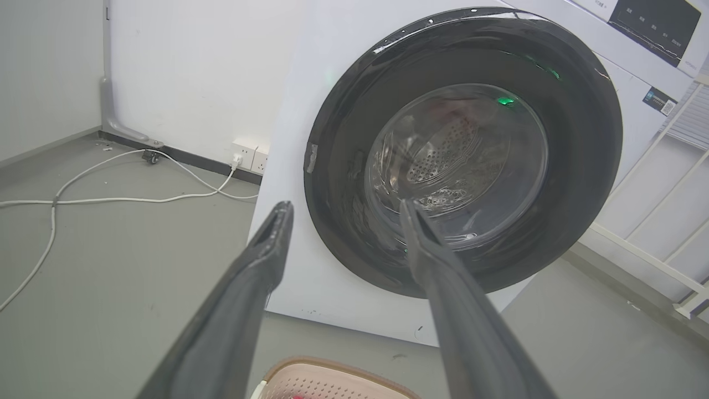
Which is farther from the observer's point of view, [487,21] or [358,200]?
[358,200]

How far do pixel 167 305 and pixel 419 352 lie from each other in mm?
643

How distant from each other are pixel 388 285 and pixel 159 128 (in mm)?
1073

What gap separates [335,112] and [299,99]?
6.1 centimetres

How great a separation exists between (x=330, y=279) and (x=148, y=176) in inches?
33.27

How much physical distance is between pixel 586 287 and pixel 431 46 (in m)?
1.598

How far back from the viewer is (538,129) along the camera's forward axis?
0.422m

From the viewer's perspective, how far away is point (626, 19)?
15.38 inches

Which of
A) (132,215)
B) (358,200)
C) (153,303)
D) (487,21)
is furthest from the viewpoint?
(132,215)

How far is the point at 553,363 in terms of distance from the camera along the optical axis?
84.4 cm

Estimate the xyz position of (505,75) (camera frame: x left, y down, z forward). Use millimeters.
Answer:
(-217, -164, 381)

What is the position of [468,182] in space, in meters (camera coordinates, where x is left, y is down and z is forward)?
(-0.224, -0.015, 0.528)

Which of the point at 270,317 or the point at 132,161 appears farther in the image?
the point at 132,161

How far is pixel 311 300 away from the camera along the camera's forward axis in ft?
2.064

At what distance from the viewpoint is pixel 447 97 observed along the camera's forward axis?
1.383ft

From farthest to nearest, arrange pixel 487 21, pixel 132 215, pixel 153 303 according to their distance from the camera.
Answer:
pixel 132 215 → pixel 153 303 → pixel 487 21

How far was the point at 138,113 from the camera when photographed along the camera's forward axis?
1024mm

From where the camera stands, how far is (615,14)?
0.387m

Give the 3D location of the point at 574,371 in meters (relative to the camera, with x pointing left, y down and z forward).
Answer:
(-0.718, 0.589, 0.840)

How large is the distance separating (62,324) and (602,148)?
101.5 centimetres

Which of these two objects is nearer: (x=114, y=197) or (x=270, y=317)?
(x=270, y=317)

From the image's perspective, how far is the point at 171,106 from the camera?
1.019 meters

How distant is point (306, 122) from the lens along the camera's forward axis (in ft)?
1.382
